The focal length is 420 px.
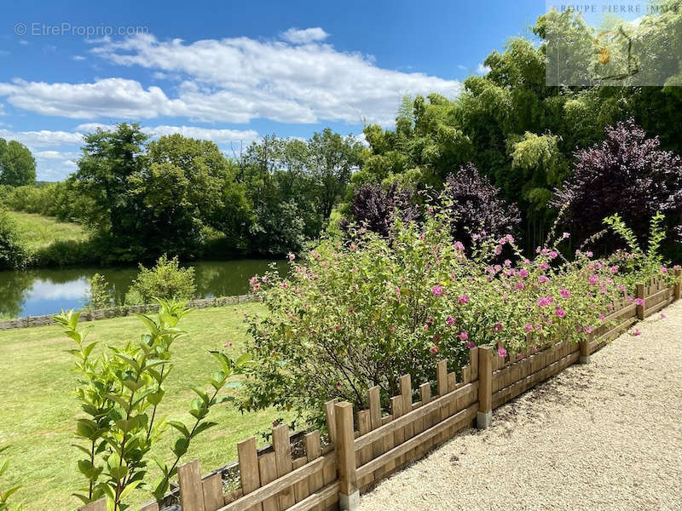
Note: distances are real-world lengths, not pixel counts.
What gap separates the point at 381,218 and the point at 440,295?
890 cm

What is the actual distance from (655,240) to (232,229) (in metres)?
28.0

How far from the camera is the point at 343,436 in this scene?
2.43 meters

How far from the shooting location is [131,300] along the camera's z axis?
13836mm

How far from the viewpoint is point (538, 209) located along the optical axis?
13.2 metres

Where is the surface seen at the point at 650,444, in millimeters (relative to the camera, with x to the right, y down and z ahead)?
(2369, 1443, 3203)

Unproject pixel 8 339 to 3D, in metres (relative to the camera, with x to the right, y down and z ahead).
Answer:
(-7.63, 1.93, 9.62)

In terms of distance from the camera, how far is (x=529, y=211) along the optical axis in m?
14.2

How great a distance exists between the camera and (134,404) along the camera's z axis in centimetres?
135

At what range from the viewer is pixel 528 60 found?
13617 millimetres

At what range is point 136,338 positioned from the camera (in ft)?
30.0

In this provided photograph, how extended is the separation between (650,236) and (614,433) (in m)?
7.24

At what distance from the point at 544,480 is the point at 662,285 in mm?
5794

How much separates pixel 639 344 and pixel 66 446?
6797 millimetres

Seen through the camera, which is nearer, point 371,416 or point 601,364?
point 371,416

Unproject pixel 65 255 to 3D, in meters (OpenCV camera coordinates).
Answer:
(-18.40, -0.03, 27.95)

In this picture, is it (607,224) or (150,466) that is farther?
(607,224)

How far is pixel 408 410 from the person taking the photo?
9.39 ft

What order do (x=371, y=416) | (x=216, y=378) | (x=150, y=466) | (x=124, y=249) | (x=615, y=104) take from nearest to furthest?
(x=216, y=378)
(x=371, y=416)
(x=150, y=466)
(x=615, y=104)
(x=124, y=249)

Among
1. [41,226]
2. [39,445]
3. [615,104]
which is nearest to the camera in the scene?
[39,445]

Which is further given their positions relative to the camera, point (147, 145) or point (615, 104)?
point (147, 145)

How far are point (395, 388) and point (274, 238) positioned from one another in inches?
1097

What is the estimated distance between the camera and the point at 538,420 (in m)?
3.59
